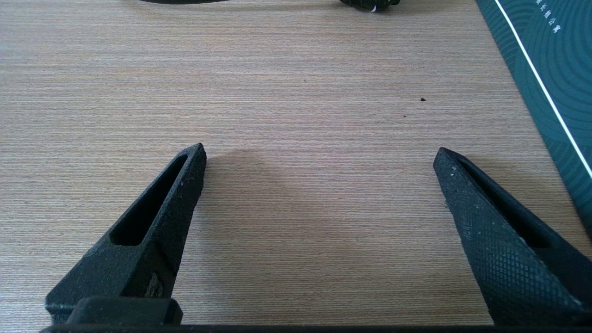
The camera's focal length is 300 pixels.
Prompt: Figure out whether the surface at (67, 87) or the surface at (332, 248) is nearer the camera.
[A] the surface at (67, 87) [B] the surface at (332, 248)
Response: B

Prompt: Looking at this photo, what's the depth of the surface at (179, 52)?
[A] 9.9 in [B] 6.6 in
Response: B

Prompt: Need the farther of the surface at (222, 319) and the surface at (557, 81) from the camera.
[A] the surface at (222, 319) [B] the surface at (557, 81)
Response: B

